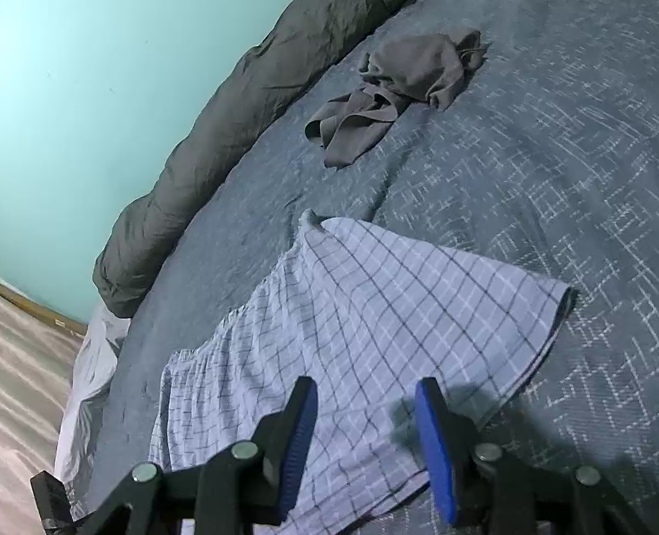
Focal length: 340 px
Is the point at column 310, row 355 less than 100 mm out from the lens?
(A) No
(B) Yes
(A)
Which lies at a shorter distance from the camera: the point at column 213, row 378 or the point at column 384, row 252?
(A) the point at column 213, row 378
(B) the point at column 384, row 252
(B)
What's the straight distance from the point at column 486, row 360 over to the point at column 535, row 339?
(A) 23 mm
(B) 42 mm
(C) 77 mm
(A)
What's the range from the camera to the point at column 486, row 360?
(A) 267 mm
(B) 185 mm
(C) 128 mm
(C)
